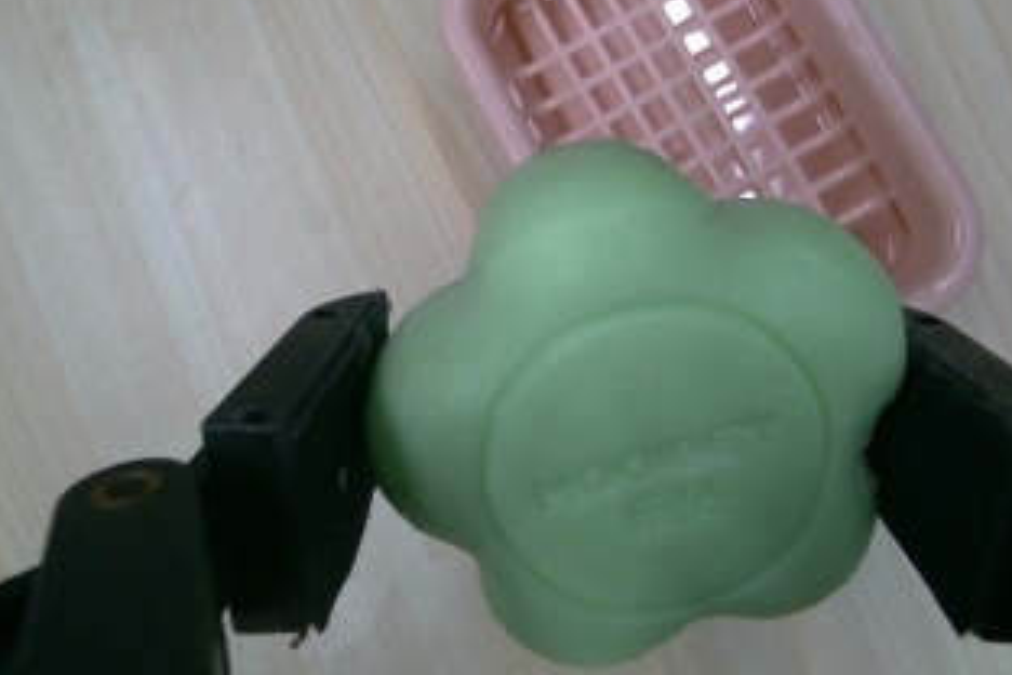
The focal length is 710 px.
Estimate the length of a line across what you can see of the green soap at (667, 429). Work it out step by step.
Physical span ≈ 5.8 cm
Edge pixels: (397, 331), (870, 504)
Apparent span = √((870 − 397)² + (504 − 331)²) = 504 px
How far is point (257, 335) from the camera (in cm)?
18.2
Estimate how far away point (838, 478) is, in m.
0.077
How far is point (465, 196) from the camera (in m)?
0.186
